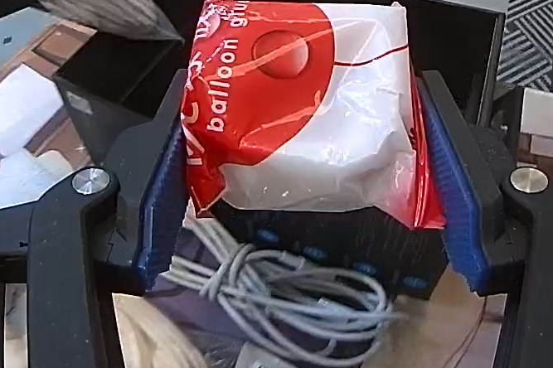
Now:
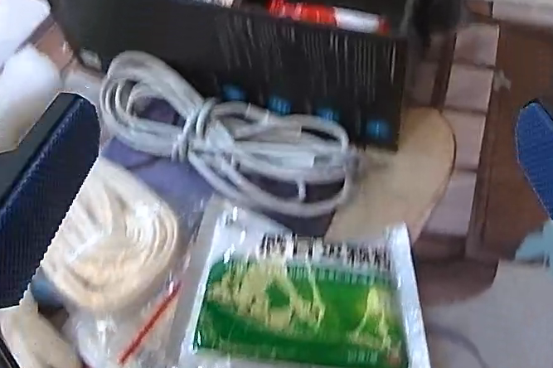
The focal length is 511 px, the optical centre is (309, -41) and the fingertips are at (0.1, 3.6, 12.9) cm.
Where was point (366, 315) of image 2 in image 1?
out of view
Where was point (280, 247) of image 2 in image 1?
out of view
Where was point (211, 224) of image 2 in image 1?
out of view
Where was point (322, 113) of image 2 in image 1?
[359, 267]
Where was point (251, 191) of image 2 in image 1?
[283, 341]
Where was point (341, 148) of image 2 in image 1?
[377, 307]
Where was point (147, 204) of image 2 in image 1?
[175, 347]
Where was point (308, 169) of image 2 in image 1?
[342, 330]
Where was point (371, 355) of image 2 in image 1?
out of view
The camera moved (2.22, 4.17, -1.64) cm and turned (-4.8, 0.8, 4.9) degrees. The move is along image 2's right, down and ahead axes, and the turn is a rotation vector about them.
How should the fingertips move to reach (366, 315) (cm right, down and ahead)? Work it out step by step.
Match in image 1: out of view, so can't triangulate
Depth by eye ≈ 13.5 cm
Right of the camera ≈ 1.9 cm
Down from the camera ≈ 11.5 cm
From the fingertips = (right, down, depth) - fingertips = (1.9, 11.5, 13.5) - (0.1, 3.6, 12.9) = (1.8, 7.9, 0.6) cm
Would the fingertips close on that exact spot? no
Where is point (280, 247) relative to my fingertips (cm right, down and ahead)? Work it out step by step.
Match in image 1: out of view, so can't triangulate
Depth by eye ≈ 15.5 cm
Right of the camera ≈ -1.0 cm
Down from the camera ≈ 9.9 cm
From the fingertips = (right, down, depth) - fingertips = (-1.0, 9.9, 15.5) - (0.1, 3.6, 12.9) = (-1.1, 6.3, 2.6) cm
Would the fingertips close on that exact spot? no
